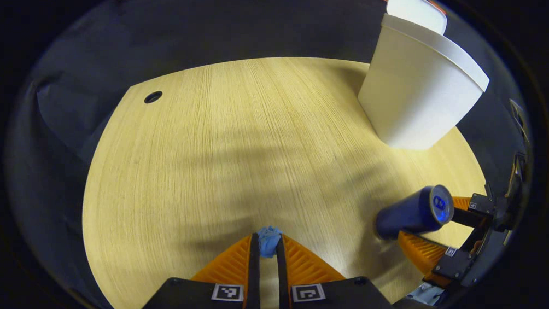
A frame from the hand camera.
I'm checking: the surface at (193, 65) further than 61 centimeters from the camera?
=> No
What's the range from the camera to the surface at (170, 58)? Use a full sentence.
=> From the lens, the surface at (170, 58) is about 31 centimeters away.
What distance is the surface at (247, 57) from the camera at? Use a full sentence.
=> Along the camera's viewing axis, the surface at (247, 57) is 37 centimeters out.
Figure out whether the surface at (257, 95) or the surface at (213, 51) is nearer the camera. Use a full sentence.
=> Comparing how far the surface at (213, 51) and the surface at (257, 95) are from the camera, the nearer is the surface at (257, 95).
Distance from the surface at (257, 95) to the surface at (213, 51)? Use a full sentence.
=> Between the surface at (213, 51) and the surface at (257, 95), the distance is 21 centimeters.
